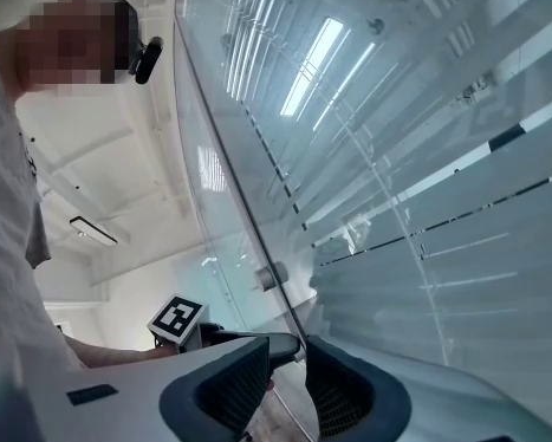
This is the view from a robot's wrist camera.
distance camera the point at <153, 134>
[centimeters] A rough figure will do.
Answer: ~213 centimeters.
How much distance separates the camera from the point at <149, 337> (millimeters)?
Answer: ~3068 millimeters.
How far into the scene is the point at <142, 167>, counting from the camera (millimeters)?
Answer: ~2603 millimeters.
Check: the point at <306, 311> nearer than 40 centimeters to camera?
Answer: Yes.
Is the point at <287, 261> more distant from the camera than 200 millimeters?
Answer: Yes.
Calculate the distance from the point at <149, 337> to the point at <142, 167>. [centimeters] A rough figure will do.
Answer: ~354 centimeters.
